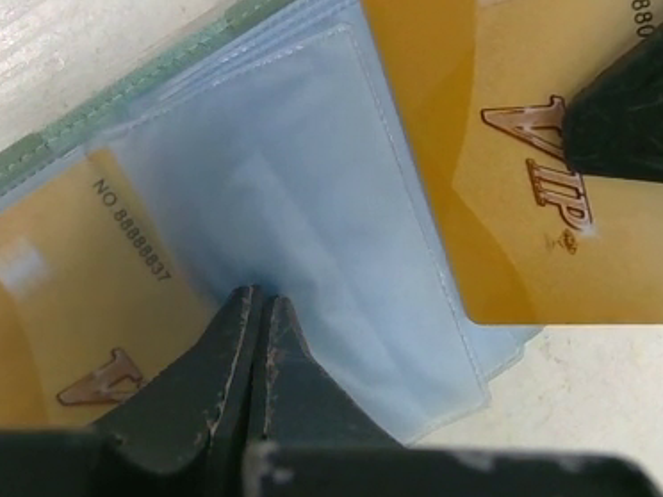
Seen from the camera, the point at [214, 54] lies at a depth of 0.14 m.
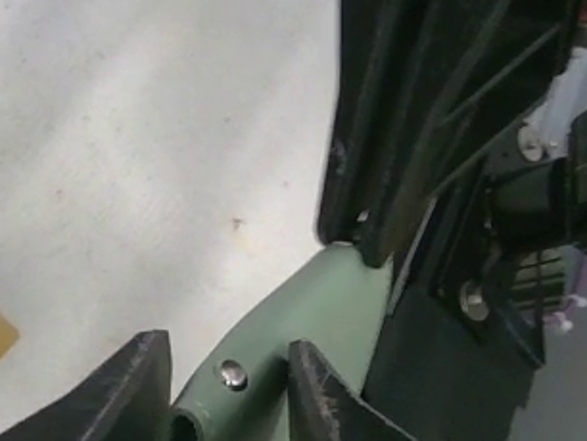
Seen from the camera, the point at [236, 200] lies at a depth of 0.43 m.
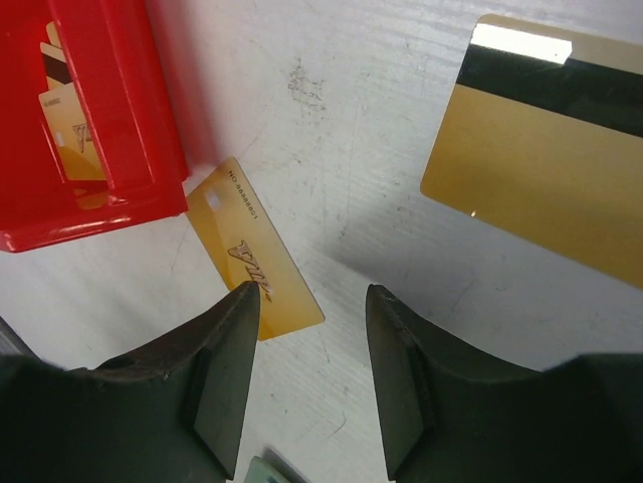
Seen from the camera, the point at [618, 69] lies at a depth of 0.09 m.
